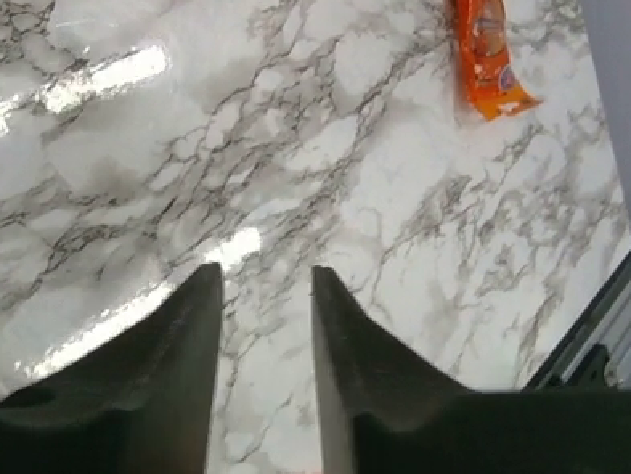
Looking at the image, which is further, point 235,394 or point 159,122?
point 235,394

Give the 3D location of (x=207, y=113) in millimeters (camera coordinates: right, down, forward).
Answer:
(-62, -71, 357)

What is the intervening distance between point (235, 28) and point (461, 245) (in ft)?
0.877

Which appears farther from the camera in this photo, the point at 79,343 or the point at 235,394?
the point at 235,394

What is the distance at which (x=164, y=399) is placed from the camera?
0.266ft

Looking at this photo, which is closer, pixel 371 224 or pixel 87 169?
pixel 87 169

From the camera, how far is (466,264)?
53.4cm

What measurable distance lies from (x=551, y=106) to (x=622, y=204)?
0.195 m

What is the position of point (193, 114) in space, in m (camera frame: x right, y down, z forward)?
(-0.069, -0.069, 0.350)

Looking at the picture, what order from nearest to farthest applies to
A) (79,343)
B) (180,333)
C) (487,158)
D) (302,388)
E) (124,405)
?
(124,405) → (180,333) → (79,343) → (302,388) → (487,158)

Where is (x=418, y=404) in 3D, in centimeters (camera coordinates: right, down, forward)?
(1.2, 1.9, 7.2)

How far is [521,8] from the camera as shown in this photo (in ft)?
1.988

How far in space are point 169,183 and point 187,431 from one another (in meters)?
0.255

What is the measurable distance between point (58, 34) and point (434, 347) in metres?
0.353

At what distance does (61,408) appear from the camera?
0.225 feet

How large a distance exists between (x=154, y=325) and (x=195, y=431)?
0.020m

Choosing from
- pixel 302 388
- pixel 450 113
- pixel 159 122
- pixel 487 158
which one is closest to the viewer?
pixel 159 122

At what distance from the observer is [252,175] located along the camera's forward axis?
0.380 m

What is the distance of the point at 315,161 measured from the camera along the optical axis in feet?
1.361

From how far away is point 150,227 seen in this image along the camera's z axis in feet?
1.090

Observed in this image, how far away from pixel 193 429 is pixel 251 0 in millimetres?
326

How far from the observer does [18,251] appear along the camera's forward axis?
0.937ft

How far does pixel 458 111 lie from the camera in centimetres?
53.0
